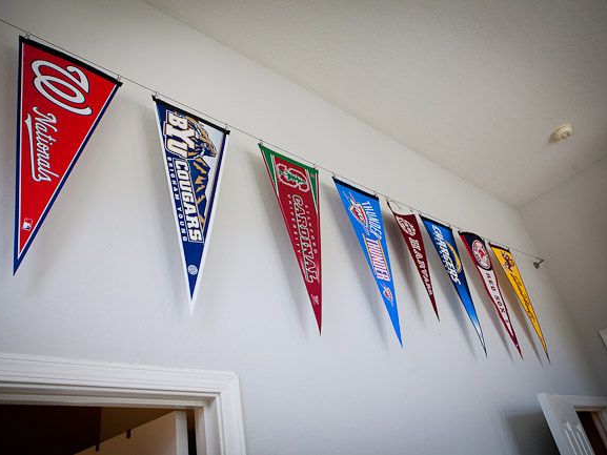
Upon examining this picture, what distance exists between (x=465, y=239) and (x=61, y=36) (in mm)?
2614

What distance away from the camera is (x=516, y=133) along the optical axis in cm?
357

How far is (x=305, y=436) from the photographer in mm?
1525

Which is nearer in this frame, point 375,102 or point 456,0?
point 456,0

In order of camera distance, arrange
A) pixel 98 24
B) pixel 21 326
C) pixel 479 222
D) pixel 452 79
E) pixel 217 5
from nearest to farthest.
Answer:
1. pixel 21 326
2. pixel 98 24
3. pixel 217 5
4. pixel 452 79
5. pixel 479 222

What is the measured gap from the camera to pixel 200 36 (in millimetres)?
2465

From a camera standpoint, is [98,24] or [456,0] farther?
[456,0]

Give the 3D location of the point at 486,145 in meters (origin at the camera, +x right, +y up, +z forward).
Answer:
(1.52, 0.68, 3.64)

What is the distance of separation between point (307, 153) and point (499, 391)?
69.1 inches

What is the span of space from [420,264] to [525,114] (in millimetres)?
1782

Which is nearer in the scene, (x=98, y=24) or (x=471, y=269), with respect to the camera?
(x=98, y=24)

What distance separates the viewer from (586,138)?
372cm

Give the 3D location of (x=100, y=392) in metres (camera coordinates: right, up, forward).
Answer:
(-0.57, -0.46, 1.20)

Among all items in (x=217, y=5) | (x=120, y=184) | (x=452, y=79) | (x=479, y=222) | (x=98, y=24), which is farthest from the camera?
(x=479, y=222)

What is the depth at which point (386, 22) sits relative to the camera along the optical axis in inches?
102

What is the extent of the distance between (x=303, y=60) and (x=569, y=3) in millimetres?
1642

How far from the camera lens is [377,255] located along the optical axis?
2.21m

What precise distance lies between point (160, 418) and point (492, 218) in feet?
11.0

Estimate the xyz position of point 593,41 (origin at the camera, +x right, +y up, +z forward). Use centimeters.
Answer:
(193, 124, 293)

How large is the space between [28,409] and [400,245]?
2504 mm

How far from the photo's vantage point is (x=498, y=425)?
91.5 inches

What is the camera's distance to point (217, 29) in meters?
2.50

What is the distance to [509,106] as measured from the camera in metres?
3.31
